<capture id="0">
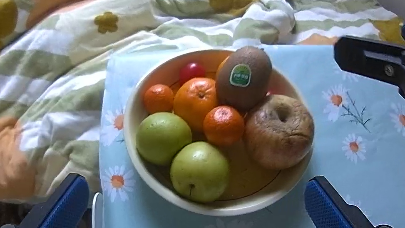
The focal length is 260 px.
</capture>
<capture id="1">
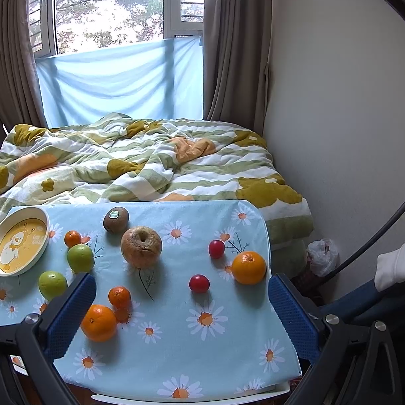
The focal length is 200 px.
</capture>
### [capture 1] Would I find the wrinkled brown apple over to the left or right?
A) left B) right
A

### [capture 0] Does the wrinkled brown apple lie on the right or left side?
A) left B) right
B

